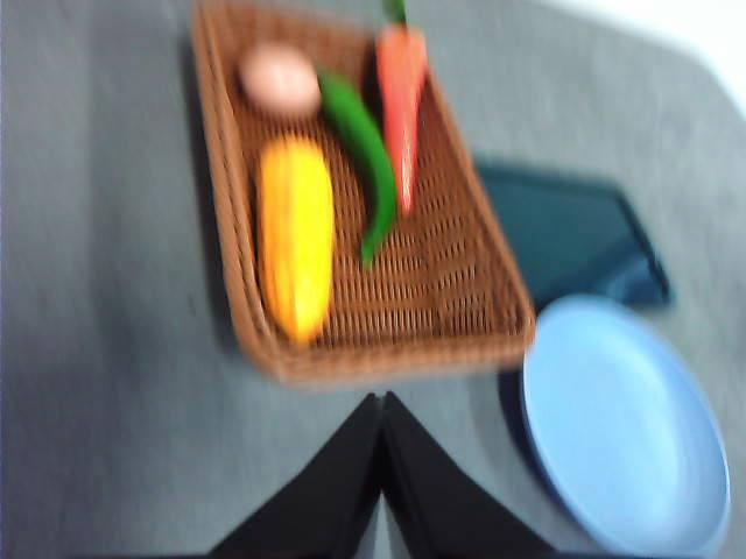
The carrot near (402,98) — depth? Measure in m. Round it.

0.41 m

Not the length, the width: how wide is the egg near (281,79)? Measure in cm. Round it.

6 cm

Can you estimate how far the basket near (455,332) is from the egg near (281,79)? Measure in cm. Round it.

22 cm

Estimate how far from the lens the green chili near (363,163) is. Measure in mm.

397 mm

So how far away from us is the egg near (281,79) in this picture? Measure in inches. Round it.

15 in

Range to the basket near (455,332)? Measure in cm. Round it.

36 cm

